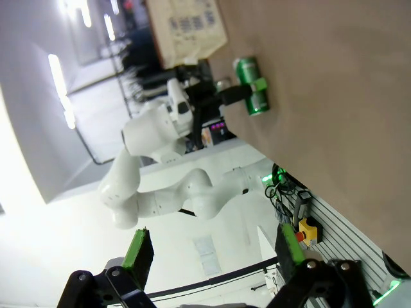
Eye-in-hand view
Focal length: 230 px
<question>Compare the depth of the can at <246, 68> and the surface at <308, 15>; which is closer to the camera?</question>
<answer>The surface at <308, 15> is closer to the camera.</answer>
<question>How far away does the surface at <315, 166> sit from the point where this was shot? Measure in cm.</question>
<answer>Close to 40 cm.</answer>
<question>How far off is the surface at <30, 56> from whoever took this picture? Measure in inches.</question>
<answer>Close to 73 in.</answer>
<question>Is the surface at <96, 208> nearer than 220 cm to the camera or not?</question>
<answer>Yes.</answer>
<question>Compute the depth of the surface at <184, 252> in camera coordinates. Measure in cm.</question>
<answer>It's about 173 cm away.</answer>
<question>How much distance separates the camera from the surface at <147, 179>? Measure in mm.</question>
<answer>The camera is 1639 mm from the surface at <147, 179>.</answer>
